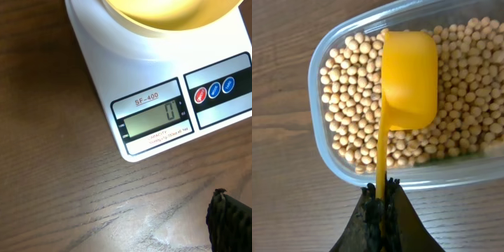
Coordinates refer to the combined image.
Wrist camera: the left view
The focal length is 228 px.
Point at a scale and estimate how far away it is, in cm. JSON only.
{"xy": [103, 63], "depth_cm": 20.3}
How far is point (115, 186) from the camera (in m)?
0.231
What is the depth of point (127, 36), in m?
0.190
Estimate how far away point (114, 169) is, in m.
0.230
